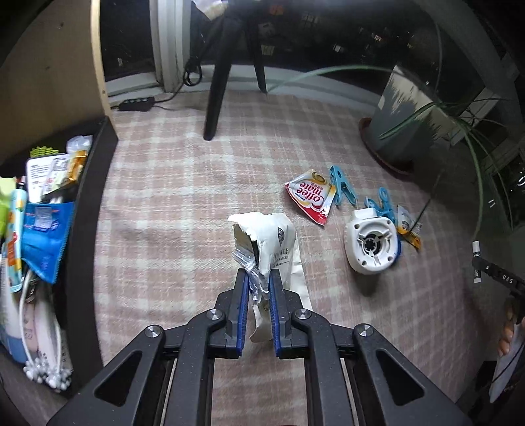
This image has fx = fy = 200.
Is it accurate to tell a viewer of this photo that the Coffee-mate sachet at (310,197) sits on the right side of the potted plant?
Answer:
No.
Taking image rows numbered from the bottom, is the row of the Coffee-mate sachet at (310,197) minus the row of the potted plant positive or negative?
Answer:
Negative.
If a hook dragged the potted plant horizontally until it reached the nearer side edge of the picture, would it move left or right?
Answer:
Right.
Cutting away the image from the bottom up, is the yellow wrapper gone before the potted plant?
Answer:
Yes.
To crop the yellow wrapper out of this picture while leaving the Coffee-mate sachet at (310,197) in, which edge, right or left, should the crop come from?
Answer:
Right.
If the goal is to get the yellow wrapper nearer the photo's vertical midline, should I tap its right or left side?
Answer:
Right.
